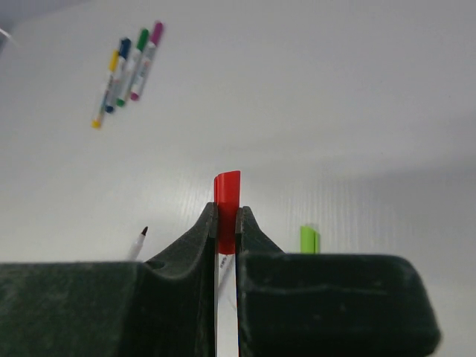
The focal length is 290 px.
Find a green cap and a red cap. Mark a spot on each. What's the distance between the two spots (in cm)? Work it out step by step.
Green cap: at (144, 33), depth ~ 46.1 cm
Red cap: at (227, 181), depth ~ 14.4 cm
Offset in the image plane ~ 27.4 cm
Depth offset = 46.1 - 14.4 = 31.7 cm
Distance = sqrt(offset in the image plane**2 + depth offset**2) = sqrt(27.4**2 + 31.7**2) = 41.9 cm
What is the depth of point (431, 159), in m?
0.249
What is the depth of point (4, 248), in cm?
39.2
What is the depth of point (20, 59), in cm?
59.4
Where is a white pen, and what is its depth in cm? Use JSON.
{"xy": [134, 251], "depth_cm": 31.7}
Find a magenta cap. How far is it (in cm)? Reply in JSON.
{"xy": [159, 26], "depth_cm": 45.6}
